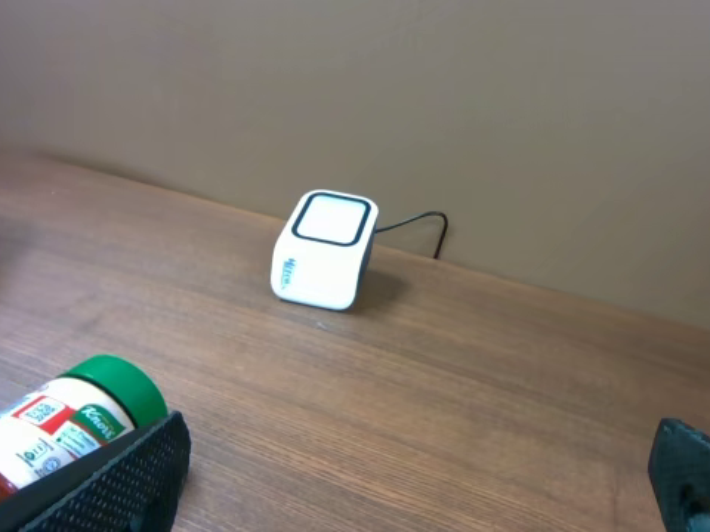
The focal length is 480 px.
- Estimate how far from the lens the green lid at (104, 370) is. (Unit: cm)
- Around 27.3 cm.
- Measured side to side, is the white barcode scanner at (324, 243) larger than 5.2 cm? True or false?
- True.
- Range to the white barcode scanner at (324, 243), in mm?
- Around 489 mm.
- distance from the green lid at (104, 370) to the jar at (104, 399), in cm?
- Around 2.1 cm.
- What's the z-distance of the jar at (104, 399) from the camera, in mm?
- Around 259 mm.
